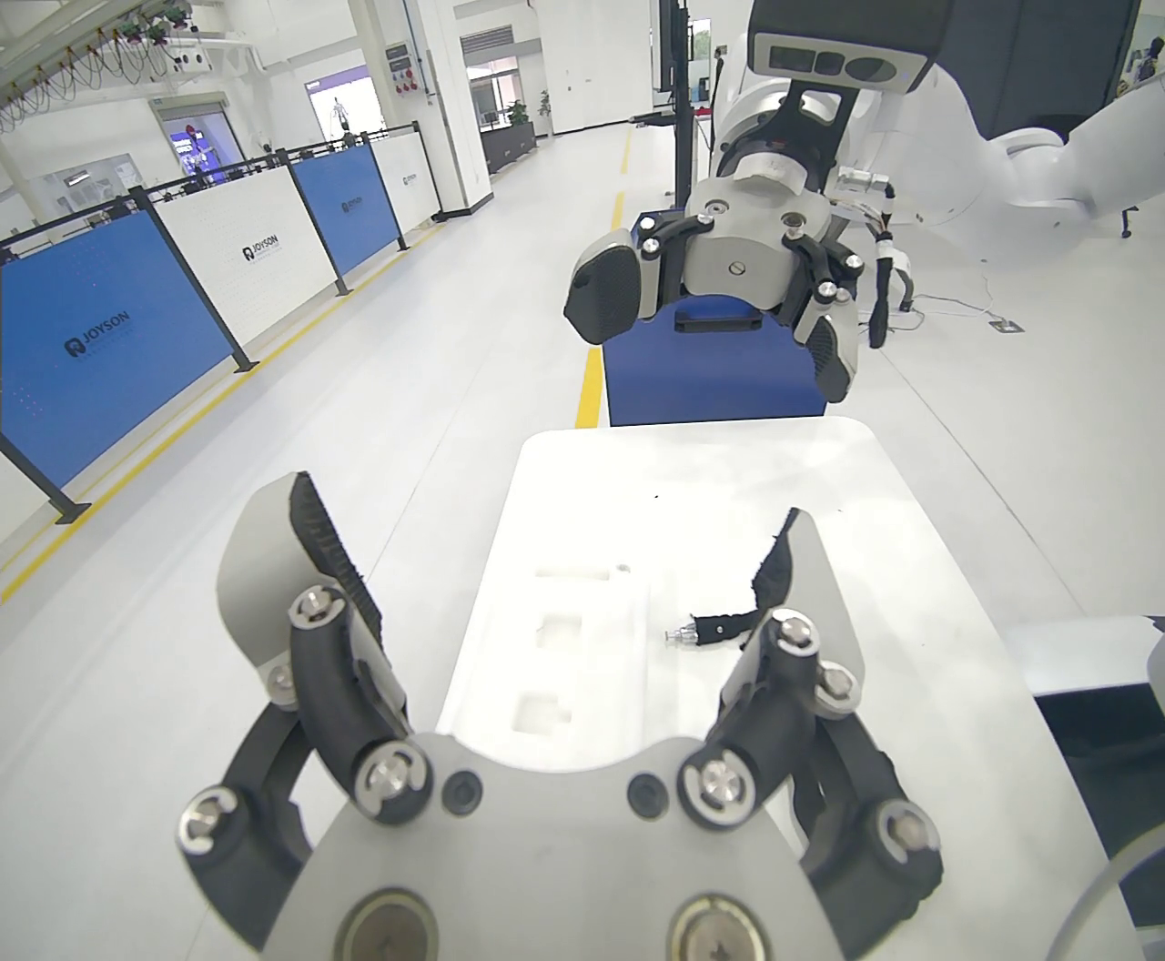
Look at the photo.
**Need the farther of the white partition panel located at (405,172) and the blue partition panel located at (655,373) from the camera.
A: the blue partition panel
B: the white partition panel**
B

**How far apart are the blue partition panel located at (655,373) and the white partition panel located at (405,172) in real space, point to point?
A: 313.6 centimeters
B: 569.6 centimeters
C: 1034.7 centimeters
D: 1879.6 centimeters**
B

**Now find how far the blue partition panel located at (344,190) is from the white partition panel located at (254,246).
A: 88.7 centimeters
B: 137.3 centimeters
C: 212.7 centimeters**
B

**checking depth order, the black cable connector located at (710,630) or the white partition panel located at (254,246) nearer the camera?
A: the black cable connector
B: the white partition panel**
A

